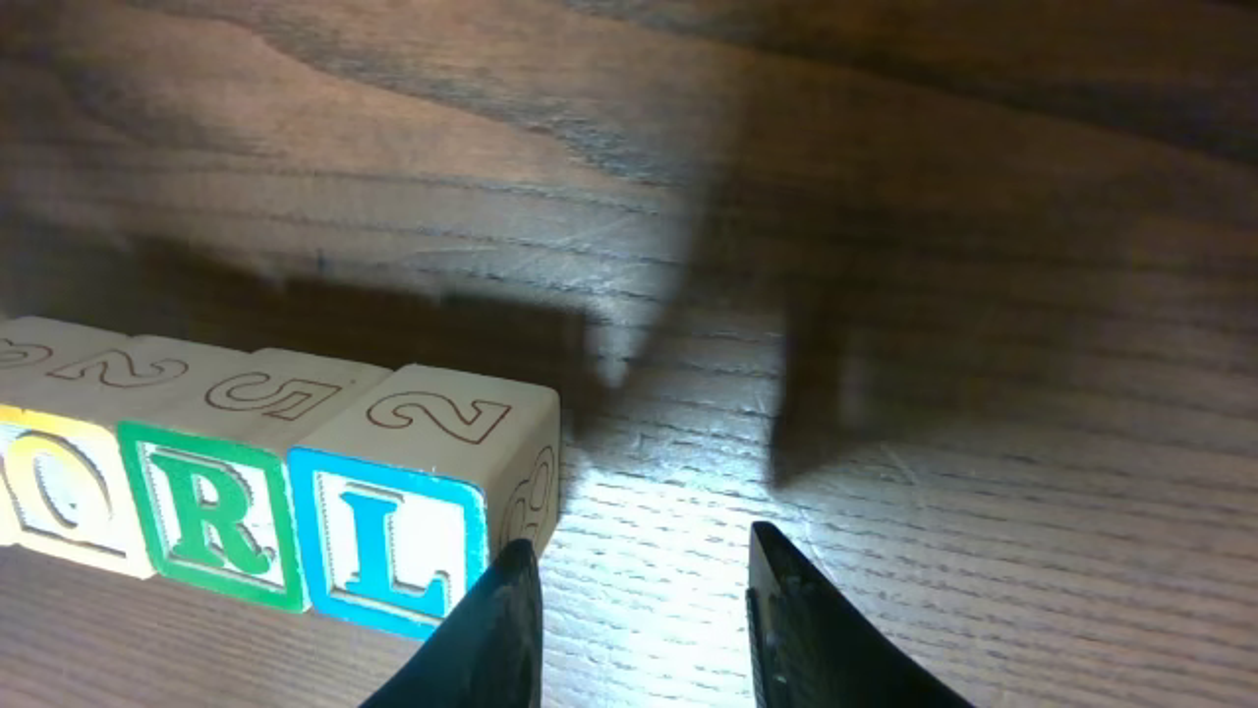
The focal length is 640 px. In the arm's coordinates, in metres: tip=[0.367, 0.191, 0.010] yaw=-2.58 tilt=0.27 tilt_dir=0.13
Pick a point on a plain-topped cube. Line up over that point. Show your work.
Plain-topped cube: at (425, 471)
Going straight down, the gripper lands at: (649, 514)
Offset right in the image: about -0.024 m
Offset up in the image: about 0.021 m
Image right, in the arm's axes = (cos(yaw), sin(yaw)) = (cos(-2.58), sin(-2.58)) = (-0.846, -0.533)
Image up, in the arm's axes = (-sin(yaw), cos(yaw)) = (0.533, -0.846)
Move = offset right * image right + offset up * image up = -0.024 * (-0.846, -0.533) + 0.021 * (0.533, -0.846) = (0.031, -0.005) m
New position = tip + move = (0.367, 0.191) + (0.031, -0.005) = (0.398, 0.186) m
Distance to move = sqrt(0.031^2 + (-0.005)^2) = 0.031 m
Lined up before the move (within 0.02 m)? 0.031 >= 0.02, so no
